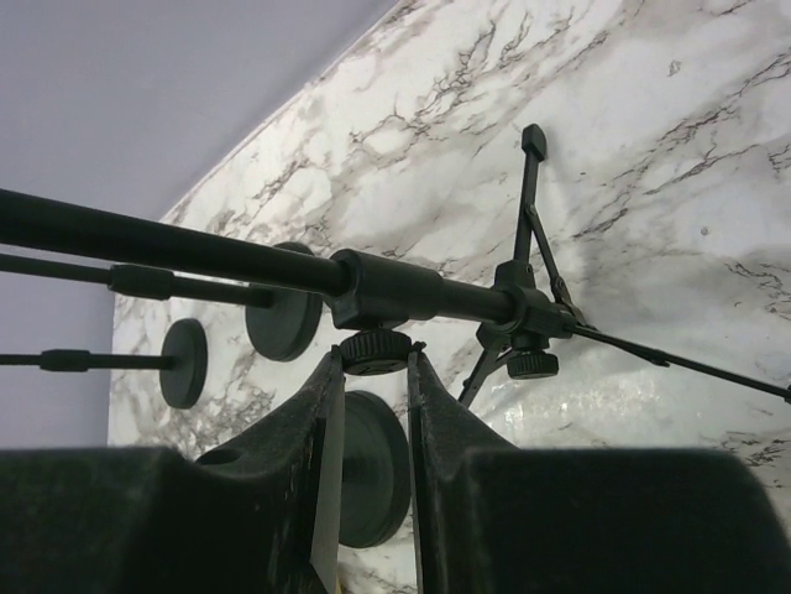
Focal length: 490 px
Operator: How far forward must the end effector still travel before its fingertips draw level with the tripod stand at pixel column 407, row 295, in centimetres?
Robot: 1.7
